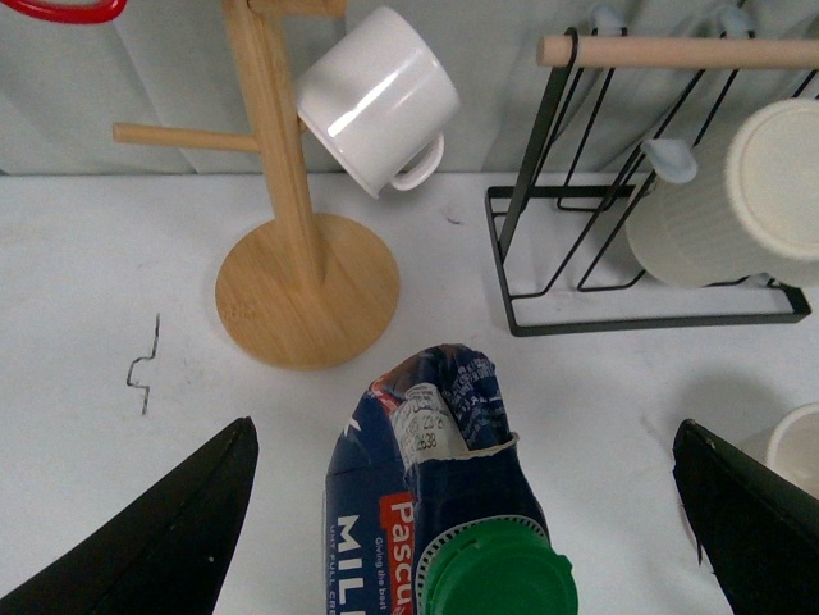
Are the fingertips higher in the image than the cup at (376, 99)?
no
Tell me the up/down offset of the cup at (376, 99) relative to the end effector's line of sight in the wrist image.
3.7 cm up
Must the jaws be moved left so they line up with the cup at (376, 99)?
yes
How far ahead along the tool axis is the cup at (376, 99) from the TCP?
18.3 cm
